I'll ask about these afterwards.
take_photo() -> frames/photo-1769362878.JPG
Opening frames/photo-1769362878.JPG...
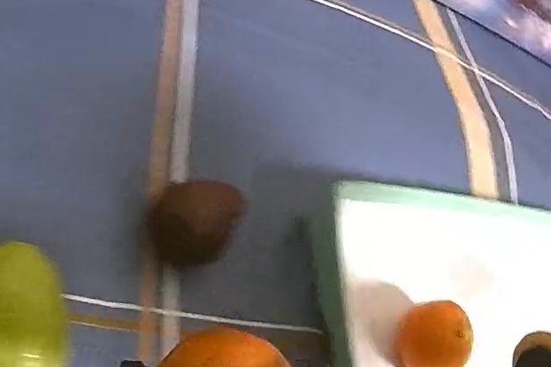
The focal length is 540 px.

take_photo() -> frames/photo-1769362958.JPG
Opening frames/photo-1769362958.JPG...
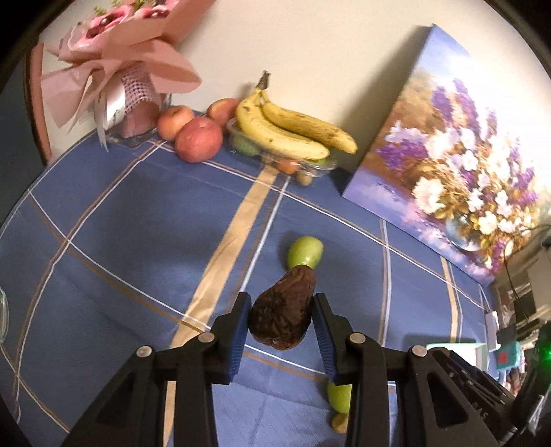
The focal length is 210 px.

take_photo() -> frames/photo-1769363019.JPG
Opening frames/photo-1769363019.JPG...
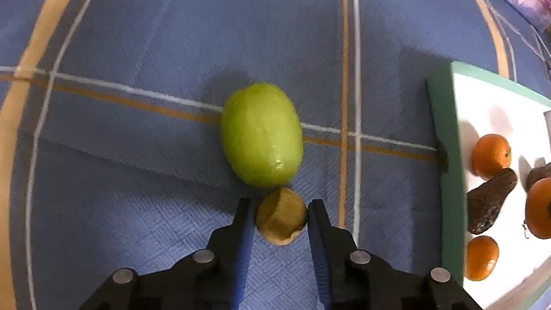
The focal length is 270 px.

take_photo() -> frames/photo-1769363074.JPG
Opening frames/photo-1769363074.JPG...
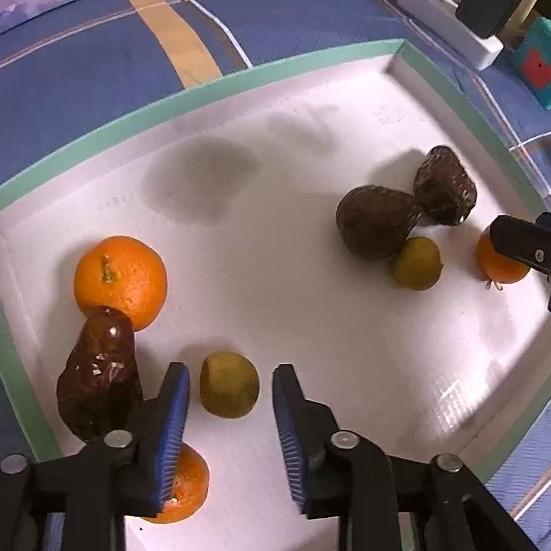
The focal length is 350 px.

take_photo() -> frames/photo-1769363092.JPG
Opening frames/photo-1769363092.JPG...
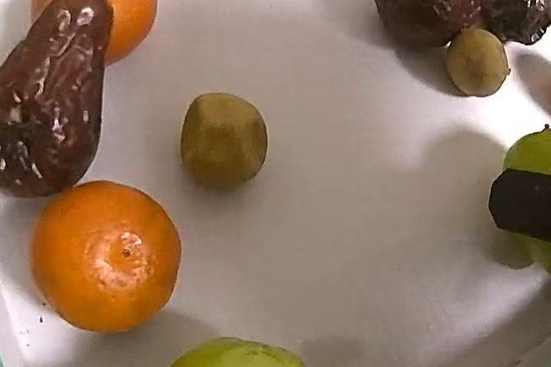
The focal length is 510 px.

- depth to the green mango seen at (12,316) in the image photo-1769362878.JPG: 15.6 centimeters
